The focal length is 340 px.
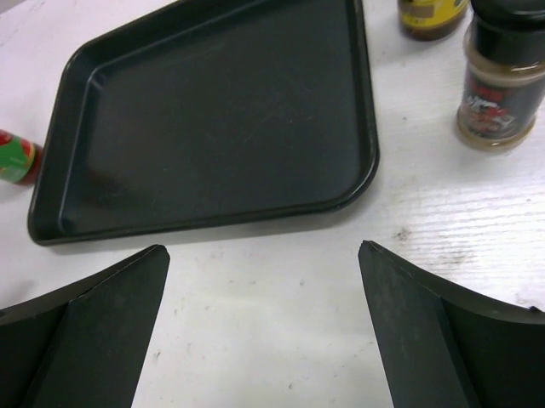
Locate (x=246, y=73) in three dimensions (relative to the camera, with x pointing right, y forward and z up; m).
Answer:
(-0.025, 0.298, 0.119)

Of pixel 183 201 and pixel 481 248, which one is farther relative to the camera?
pixel 183 201

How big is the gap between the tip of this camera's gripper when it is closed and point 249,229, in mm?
103

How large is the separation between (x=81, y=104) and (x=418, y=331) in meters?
0.431

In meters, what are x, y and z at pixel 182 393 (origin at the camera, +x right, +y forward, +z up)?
(-0.065, 0.236, -0.132)

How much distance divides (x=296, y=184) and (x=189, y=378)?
15.9 centimetres

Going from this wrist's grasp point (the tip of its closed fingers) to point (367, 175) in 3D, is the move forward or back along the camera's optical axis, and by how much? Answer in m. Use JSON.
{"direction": "forward", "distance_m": 0.053}

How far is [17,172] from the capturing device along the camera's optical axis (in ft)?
1.212

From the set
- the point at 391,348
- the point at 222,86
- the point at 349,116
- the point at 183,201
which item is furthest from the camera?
the point at 222,86

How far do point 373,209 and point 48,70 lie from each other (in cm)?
48.3

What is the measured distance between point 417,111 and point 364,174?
0.064 meters

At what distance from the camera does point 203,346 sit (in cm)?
24.0

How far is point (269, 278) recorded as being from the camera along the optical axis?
23.4cm

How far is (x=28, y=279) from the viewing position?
1.128 ft

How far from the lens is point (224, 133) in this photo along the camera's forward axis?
289mm

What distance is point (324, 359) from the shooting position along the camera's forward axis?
203 mm

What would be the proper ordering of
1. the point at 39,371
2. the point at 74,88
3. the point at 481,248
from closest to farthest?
the point at 39,371 → the point at 481,248 → the point at 74,88

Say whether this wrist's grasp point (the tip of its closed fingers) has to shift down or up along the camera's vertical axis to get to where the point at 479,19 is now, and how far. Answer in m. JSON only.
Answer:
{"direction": "up", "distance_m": 0.088}

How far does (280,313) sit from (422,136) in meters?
0.149

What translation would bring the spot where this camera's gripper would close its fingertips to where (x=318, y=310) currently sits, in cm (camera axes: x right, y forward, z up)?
(3.3, 6.4, -4.7)

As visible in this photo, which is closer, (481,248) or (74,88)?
(481,248)

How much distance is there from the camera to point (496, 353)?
0.057 metres

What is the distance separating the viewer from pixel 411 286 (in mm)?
93

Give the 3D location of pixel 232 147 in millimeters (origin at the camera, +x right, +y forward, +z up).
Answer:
(-35, 280, 50)

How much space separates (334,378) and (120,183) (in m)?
0.258

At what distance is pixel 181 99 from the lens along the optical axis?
32.4 centimetres

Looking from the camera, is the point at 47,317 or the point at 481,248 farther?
the point at 481,248
